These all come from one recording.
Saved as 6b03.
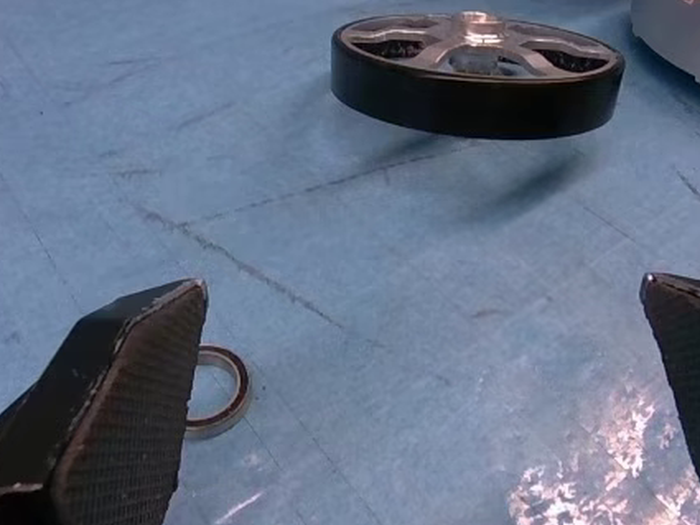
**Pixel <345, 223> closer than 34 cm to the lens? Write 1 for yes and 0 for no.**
1

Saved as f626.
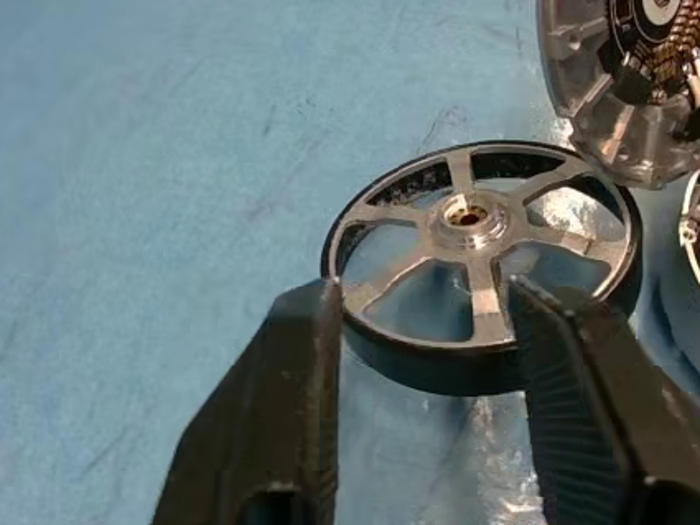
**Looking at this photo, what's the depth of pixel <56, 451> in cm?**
Its depth is about 18.5 cm.

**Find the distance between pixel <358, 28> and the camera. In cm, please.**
Roughly 26.2 cm.

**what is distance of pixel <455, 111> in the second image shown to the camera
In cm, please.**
23.2 cm from the camera.

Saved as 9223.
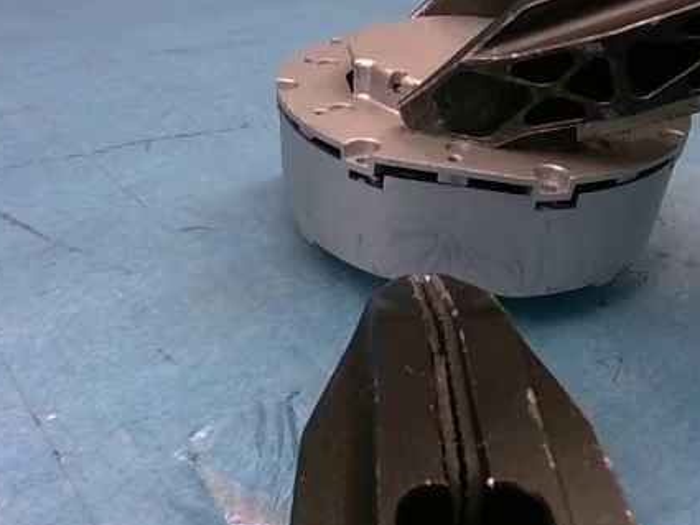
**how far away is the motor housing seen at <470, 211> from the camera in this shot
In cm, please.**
It's roughly 12.4 cm from the lens.

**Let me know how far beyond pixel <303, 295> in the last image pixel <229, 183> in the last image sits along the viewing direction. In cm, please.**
It's 4.1 cm farther away.

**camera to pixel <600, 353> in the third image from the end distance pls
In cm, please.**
Roughly 15.1 cm from the viewpoint.

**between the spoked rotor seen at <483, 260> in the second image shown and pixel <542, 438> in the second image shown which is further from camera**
The spoked rotor seen at <483, 260> in the second image shown is the more distant one.

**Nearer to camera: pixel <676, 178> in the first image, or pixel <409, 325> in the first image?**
Pixel <409, 325> in the first image, it seems.

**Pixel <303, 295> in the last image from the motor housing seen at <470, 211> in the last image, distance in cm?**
Close to 4.5 cm.

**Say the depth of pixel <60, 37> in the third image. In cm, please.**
Looks like 30.1 cm.

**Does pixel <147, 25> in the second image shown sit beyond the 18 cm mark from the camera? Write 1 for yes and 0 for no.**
1

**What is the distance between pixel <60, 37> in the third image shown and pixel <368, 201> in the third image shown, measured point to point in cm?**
Somewhere around 23.9 cm.

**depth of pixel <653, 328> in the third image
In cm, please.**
It's about 14.2 cm away.

